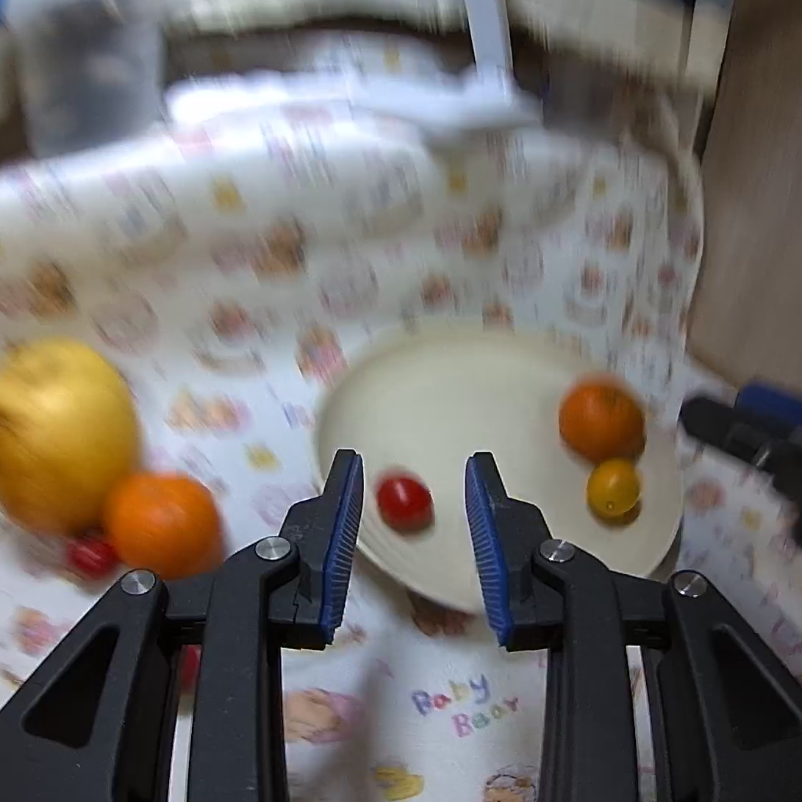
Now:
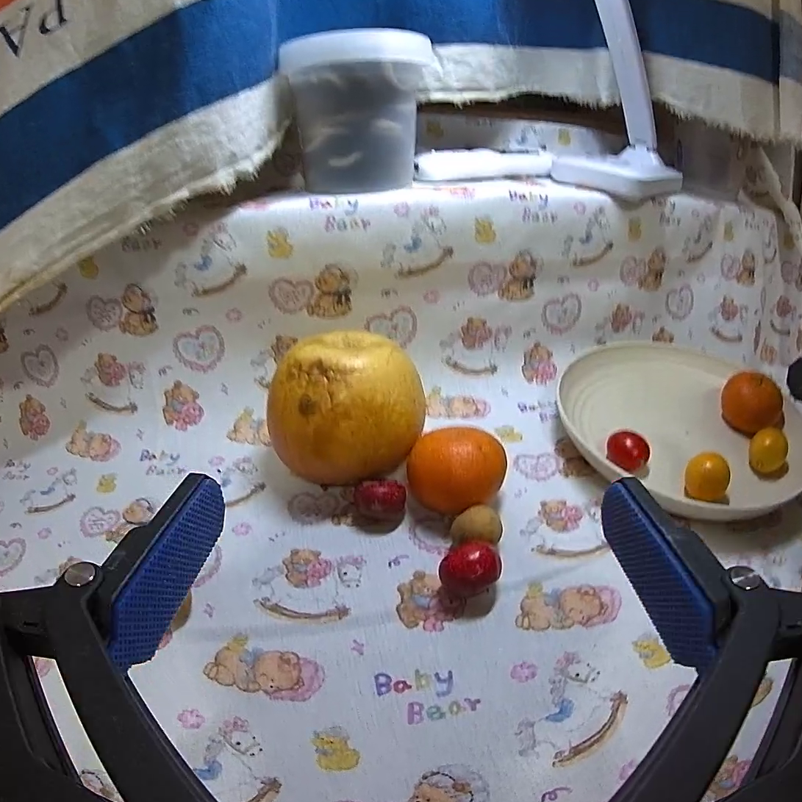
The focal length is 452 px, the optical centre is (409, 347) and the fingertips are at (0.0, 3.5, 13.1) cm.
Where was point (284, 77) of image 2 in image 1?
[5, 26]
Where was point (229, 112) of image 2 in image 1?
out of view
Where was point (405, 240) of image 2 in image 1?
[123, 221]
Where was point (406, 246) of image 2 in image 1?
[124, 228]
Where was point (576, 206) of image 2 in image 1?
[368, 163]
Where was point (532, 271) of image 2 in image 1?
[301, 244]
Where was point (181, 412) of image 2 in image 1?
out of view
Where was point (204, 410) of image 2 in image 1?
out of view
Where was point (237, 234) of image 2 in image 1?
out of view
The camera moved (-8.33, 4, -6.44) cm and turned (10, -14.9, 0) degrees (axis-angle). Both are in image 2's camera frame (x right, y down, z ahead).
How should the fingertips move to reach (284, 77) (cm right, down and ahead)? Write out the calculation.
Match in image 1: (5, 26)
Lens distortion: too large to triangulate
Depth ~ 25.0 cm
Right of the camera ~ -8.1 cm
Down from the camera ~ -17.7 cm
Offset = (right, down, depth) - fingertips = (-8.1, -17.7, 25.0) - (0.0, 3.5, 13.1) = (-8.1, -21.2, 11.9) cm
Between the fingers? no
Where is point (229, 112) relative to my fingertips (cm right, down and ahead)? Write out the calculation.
Match in image 1: out of view, so can't triangulate
Depth ~ 21.3 cm
Right of the camera ~ -10.0 cm
Down from the camera ~ -13.1 cm
Offset = (right, down, depth) - fingertips = (-10.0, -13.1, 21.3) - (0.0, 3.5, 13.1) = (-10.0, -16.6, 8.2) cm
Between the fingers? no
